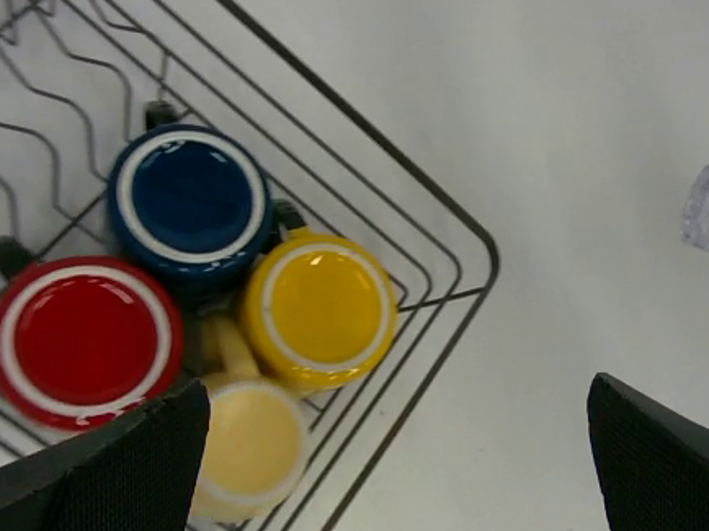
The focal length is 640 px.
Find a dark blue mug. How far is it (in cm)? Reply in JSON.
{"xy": [188, 196], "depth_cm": 32.2}
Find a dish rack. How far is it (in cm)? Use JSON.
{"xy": [4, 120], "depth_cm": 38.3}
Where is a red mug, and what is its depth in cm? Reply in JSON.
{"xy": [84, 332], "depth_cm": 28.9}
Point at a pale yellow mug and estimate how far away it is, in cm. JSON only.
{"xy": [254, 461], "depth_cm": 29.0}
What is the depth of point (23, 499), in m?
0.080
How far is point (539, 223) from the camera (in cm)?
54.0
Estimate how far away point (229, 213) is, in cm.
32.8
